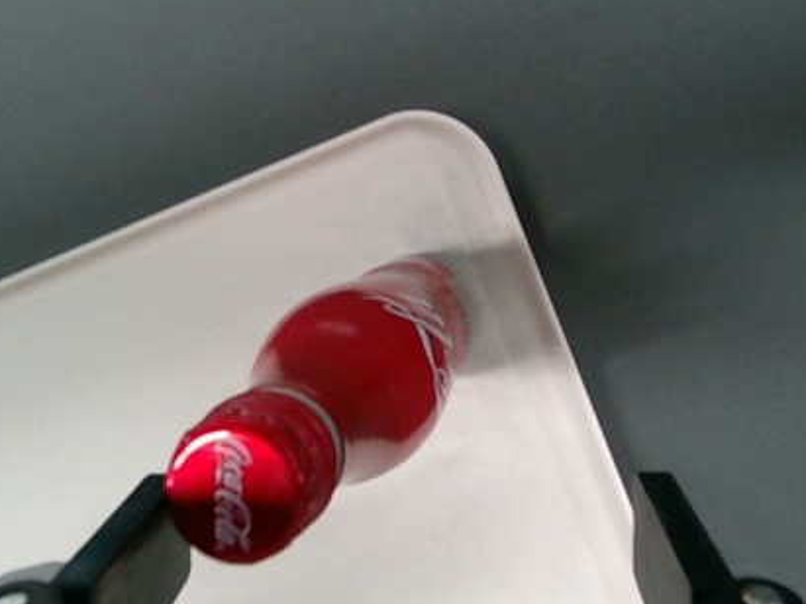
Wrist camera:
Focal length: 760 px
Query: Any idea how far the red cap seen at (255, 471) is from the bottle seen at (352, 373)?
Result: 4.4 centimeters
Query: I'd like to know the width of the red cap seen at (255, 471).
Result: 3.1 centimeters
